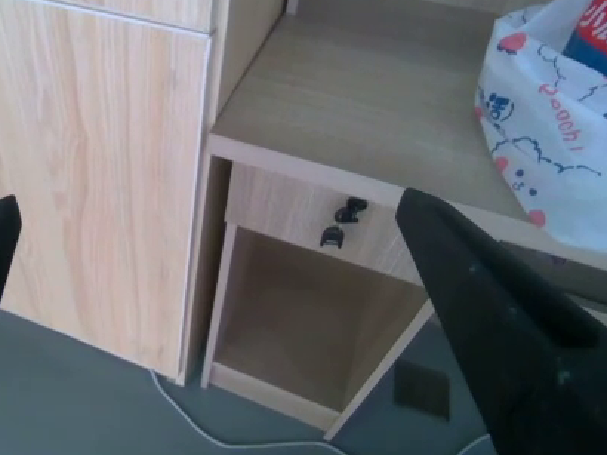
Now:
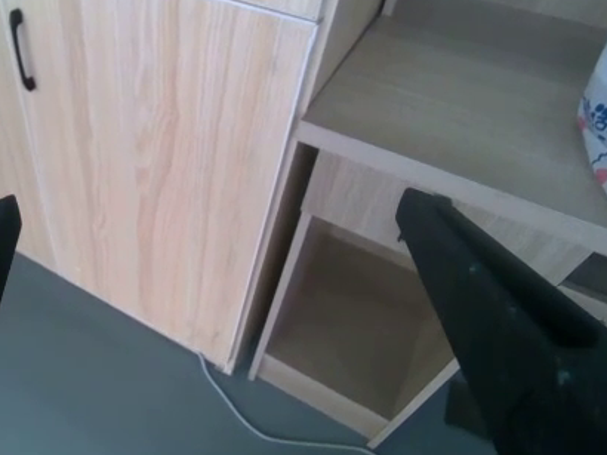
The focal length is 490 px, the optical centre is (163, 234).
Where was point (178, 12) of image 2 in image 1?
[68, 32]
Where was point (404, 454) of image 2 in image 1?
[359, 441]
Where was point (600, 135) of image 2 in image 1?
[495, 124]
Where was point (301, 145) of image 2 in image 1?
[214, 159]
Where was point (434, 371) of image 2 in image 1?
[377, 359]
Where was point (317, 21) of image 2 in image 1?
[210, 32]
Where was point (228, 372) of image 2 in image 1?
[181, 384]
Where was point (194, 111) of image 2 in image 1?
[102, 132]
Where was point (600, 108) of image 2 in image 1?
[493, 98]
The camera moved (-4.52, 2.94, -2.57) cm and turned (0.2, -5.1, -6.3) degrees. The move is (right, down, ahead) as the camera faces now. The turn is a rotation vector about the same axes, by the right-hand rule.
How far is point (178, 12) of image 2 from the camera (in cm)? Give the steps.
In image 1: (68, 32)
Lens distortion: small
Corrected for the turn = (68, 32) rotated by (-0.2, 5.1, 6.3) degrees = (135, 30)
Shift in x = 135 − 178 = -43 px
Pixels from centre = 135 − 163 = -28 px
Depth = (focal length × move right − pixels from centre × move ahead) ÷ shift = (490 × (-4.52) − (-28) × (-2.57)) ÷ (-43) = (-2214.8 − 71.96) ÷ (-43) = -2286.76 ÷ (-43) = 53.2 cm
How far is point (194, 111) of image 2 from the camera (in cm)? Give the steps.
In image 1: (102, 132)
Lens distortion: small
Corrected for the turn = (102, 132) rotated by (-0.2, 5.1, 6.3) degrees = (157, 131)
Shift in x = 157 − 194 = -37 px
Pixels from centre = 157 − 163 = -6 px
Depth = (focal length × move right − pixels from centre × move ahead) ÷ shift = (490 × (-4.52) − (-6) × (-2.57)) ÷ (-37) = (-2214.8 − 15.42) ÷ (-37) = -2230.22 ÷ (-37) = 60.3 cm
